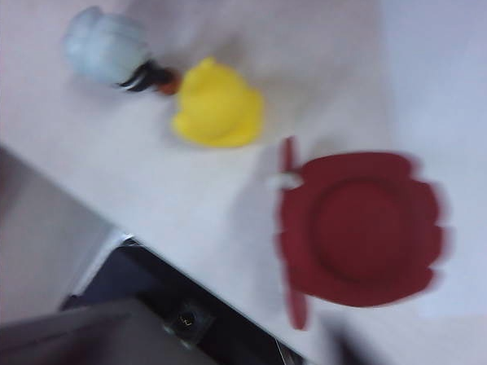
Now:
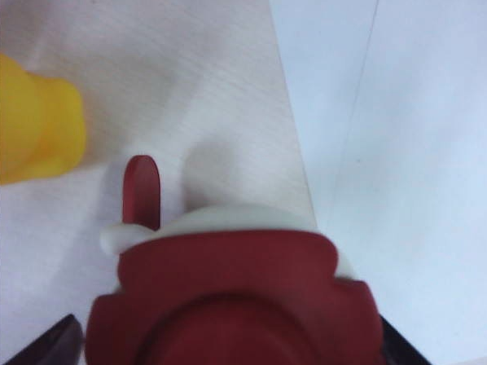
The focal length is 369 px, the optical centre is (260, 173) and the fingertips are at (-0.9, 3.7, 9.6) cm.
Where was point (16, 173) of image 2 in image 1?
[218, 139]
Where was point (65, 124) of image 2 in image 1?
[253, 113]
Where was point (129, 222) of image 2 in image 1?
[283, 171]
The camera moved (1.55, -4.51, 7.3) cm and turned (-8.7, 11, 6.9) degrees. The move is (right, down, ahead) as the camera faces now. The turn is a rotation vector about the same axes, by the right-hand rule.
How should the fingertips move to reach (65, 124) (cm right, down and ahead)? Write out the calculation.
Match in image 1: (253, 113)
Lens distortion: small
Corrected for the turn = (253, 113) rotated by (8.7, -11, -6.9) degrees = (168, 57)
Parallax in x = 168 - 65 = 103 px
Pixels from centre = 168 - 260 = -92 px
Depth = (focal length * move right - pixels from centre * move ahead) / parallax = (369 * 1.55 - (-92) * 7.3) / 103 = (571.95 - (-671.6)) / 103 = 1243.55 / 103 = 12.1 cm
Right of the camera = (x - centre x) * depth / focal length = (65 - 260) * 12.1 / 369 = -6.4 cm
Down from the camera = (y - centre y) * depth / focal length = (124 - 173) * 12.1 / 369 = -1.6 cm
Offset = (right, down, depth) - fingertips = (-6.4, -1.6, 12.1) - (-0.9, 3.7, 9.6) = (-5.5, -5.3, 2.5) cm
If I closed now, would that point be between the fingertips? no
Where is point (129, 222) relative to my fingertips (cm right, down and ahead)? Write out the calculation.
Match in image 1: (283, 171)
Lens distortion: small
Corrected for the turn = (283, 171) rotated by (8.7, -11, -6.9) degrees = (208, 116)
Parallax in y = 116 - 222 = -106 px
Pixels from centre = 116 - 173 = -57 px
Depth = (focal length * move down - pixels from centre * move ahead) / parallax = (369 * (-4.51) - (-57) * 7.3) / (-106) = (-1664.19 - (-416.1)) / (-106) = -1248.09 / (-106) = 11.8 cm
Right of the camera = (x - centre x) * depth / focal length = (129 - 260) * 11.8 / 369 = -4.2 cm
Down from the camera = (y - centre y) * depth / focal length = (222 - 173) * 11.8 / 369 = 1.6 cm
Offset = (right, down, depth) - fingertips = (-4.2, 1.6, 11.8) - (-0.9, 3.7, 9.6) = (-3.3, -2.1, 2.2) cm
If I closed now, would that point be between the fingertips? no
